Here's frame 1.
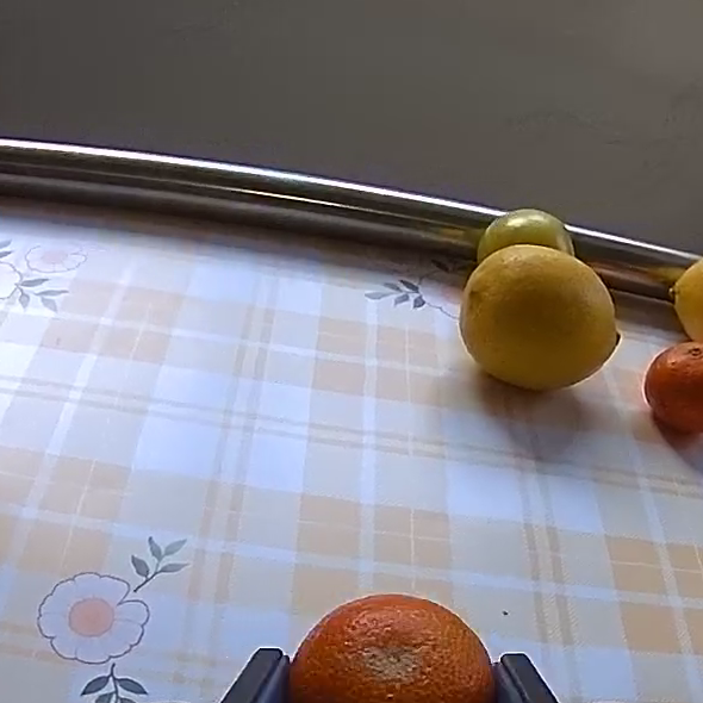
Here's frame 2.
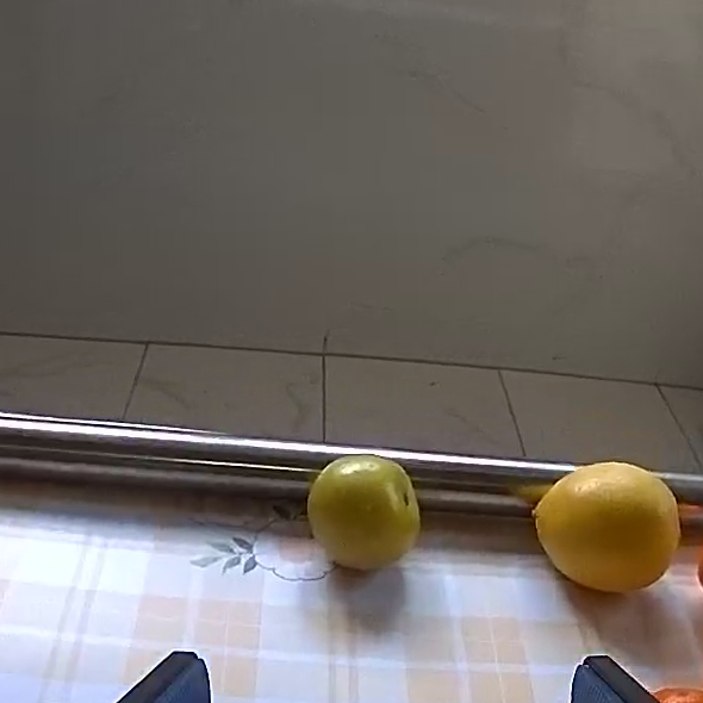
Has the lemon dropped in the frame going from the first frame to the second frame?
yes
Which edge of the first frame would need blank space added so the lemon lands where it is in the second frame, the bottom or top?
top
